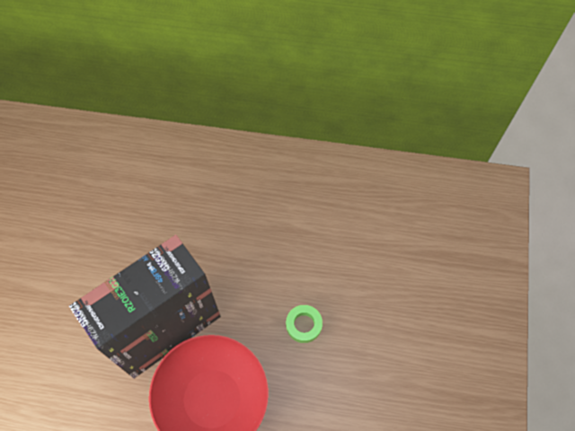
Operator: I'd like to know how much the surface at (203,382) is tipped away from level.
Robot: 0°
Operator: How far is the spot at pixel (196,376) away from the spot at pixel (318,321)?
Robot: 20 centimetres
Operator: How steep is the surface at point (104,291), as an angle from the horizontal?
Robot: 0°
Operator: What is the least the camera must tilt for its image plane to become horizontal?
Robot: 23°
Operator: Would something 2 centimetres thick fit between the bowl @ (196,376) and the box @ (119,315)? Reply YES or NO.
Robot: NO
